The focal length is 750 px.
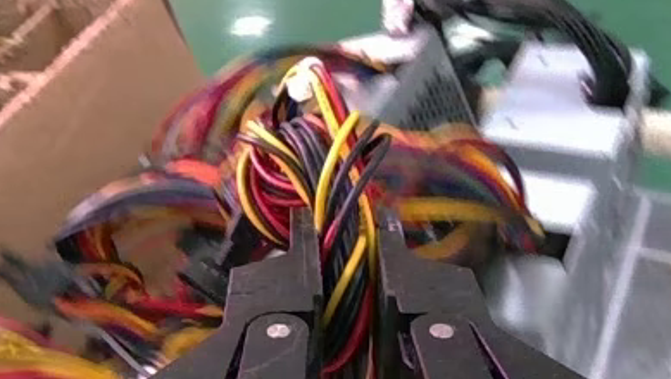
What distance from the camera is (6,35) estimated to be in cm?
52.8

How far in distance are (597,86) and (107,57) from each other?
10.48 inches

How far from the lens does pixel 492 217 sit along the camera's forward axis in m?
0.260

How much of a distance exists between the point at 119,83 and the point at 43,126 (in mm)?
62

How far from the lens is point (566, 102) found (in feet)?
1.209

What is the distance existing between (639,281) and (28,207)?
1.144 feet

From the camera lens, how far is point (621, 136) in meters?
0.348

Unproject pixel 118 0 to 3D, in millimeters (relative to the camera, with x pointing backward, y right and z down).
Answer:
(-454, -132, -114)

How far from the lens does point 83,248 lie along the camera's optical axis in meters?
0.337

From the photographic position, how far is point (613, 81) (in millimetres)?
359

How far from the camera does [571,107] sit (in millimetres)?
366

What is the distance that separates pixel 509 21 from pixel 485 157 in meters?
0.152

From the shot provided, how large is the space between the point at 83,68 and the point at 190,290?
6.62 inches

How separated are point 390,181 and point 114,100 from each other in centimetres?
24.9

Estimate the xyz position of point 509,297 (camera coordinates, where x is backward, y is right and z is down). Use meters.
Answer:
(-0.284, 0.065, 0.041)

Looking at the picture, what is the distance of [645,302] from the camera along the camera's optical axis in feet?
1.449

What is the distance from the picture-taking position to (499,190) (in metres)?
0.258

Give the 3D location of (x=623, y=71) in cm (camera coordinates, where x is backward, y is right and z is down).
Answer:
(-35.9, 13.3, -5.4)
